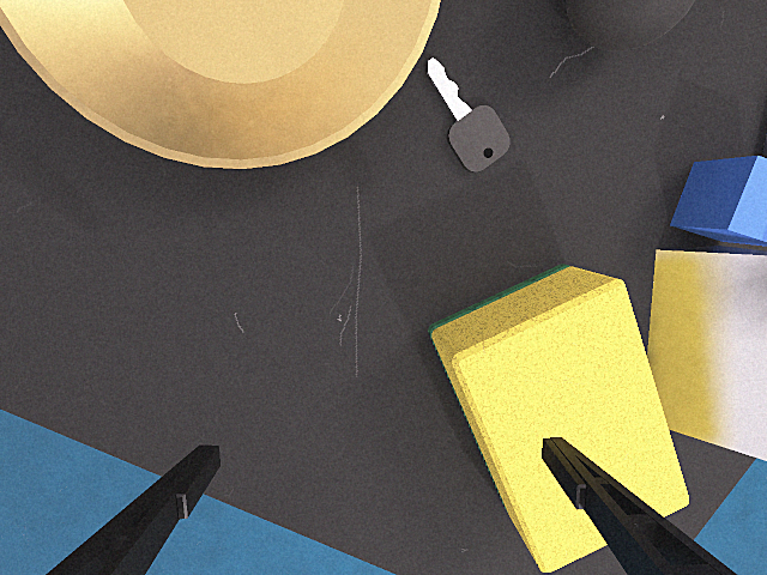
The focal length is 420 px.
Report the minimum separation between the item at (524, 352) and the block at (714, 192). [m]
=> 0.051 m
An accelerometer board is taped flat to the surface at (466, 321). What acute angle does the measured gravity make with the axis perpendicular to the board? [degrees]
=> 89°
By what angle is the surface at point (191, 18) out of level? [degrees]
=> 0°
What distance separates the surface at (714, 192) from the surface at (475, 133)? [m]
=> 0.101 m
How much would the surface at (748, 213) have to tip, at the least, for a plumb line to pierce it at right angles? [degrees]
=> 0°
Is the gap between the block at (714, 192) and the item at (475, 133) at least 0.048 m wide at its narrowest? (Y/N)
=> Y
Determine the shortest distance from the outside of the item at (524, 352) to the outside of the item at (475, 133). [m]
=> 0.052 m
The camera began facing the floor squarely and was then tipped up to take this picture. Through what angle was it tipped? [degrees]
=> 14°
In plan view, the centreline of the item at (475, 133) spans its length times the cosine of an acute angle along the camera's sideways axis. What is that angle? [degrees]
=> 54°
